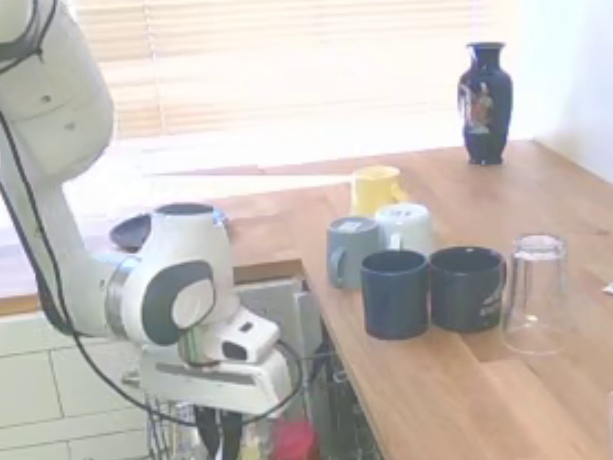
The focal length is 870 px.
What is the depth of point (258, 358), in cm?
100.8
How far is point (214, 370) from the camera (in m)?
1.041
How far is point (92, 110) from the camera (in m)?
0.746
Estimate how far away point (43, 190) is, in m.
0.811
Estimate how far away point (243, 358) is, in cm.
99.3
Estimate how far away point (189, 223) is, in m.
0.947
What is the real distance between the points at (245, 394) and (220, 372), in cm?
4.0
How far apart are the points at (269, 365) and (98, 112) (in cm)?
37.5
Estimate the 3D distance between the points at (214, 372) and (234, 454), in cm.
13.0
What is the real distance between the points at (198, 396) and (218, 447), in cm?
8.4
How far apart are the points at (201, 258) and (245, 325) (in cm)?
11.3
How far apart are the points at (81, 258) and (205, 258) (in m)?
0.131
